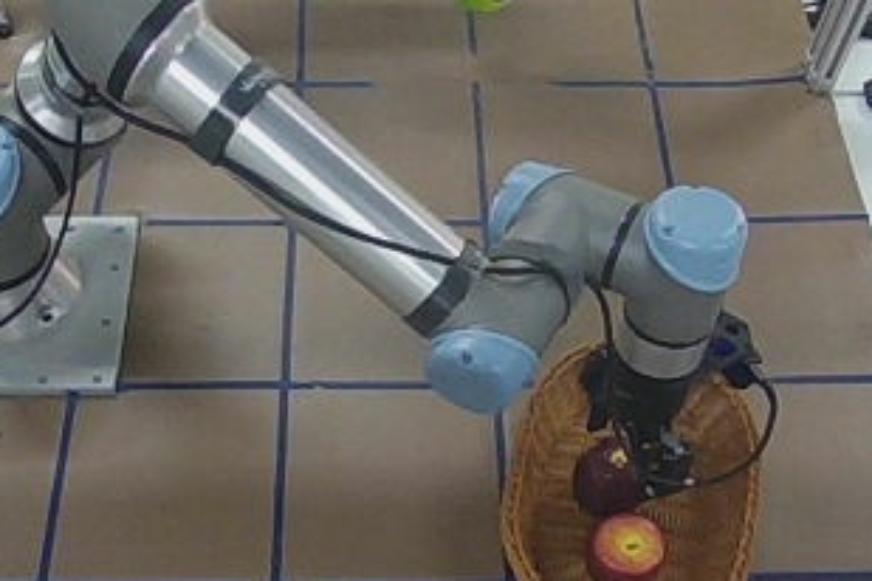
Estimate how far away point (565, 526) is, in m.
1.075
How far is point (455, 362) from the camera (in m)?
0.748
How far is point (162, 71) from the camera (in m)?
0.706
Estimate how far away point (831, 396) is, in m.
1.168
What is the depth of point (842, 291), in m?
1.244
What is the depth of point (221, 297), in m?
1.248
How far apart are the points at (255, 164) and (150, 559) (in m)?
0.500
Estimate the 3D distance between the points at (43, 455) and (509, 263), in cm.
61.6
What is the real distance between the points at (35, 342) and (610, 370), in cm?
66.7
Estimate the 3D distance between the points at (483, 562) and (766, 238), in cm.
56.6
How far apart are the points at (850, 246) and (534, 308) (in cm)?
69.2
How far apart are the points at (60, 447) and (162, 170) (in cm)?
41.2
